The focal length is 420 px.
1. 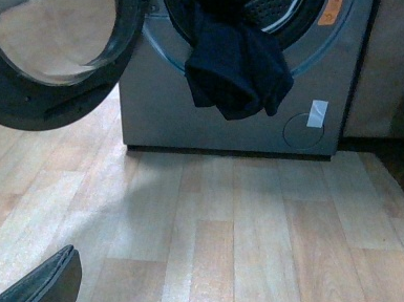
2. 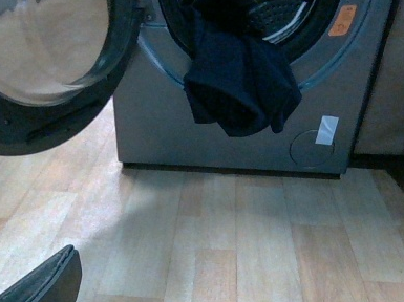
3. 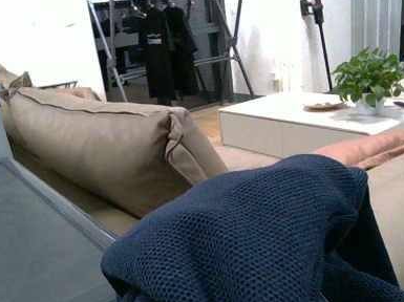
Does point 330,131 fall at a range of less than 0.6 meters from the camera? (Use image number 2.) No.
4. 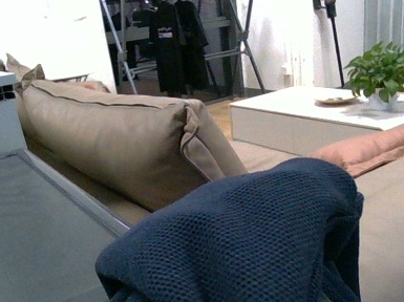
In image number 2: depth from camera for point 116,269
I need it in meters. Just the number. 0.824
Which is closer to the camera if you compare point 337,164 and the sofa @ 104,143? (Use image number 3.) point 337,164
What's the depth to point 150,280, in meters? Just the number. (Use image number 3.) 0.069
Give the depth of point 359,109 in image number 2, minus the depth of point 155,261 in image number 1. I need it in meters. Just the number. 0.173
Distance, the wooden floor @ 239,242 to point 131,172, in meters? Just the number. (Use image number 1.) 0.370
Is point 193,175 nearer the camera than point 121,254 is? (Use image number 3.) No.
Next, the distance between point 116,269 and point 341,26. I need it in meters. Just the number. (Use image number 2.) 0.691
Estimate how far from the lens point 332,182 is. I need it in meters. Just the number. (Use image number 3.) 0.095
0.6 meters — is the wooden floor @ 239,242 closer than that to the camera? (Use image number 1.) No.
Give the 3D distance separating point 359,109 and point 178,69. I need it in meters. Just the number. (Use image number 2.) 0.446
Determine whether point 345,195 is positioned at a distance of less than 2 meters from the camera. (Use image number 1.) Yes.
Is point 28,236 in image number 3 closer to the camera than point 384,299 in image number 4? Yes.
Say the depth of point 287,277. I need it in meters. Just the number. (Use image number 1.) 0.829
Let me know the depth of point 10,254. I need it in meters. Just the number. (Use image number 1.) 0.845
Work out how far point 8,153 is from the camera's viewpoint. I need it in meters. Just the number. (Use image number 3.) 0.661
